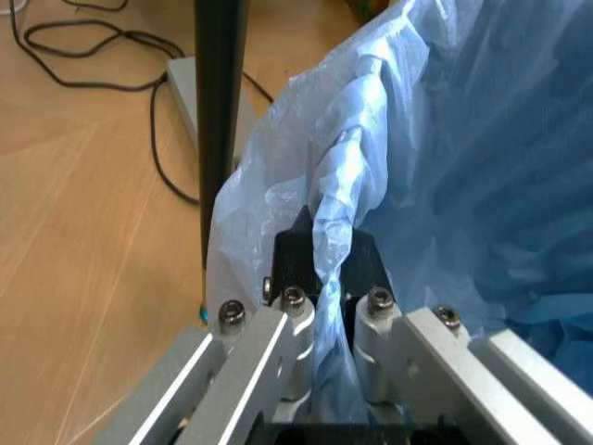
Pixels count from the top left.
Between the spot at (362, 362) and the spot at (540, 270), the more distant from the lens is the spot at (540, 270).
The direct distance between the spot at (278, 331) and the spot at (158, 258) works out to 0.476 m.
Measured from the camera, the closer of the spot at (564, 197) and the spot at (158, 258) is the spot at (564, 197).
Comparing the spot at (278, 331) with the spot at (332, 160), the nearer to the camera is the spot at (278, 331).
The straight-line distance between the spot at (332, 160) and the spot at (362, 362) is 0.048 m.
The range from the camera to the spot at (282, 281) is 0.097 m.
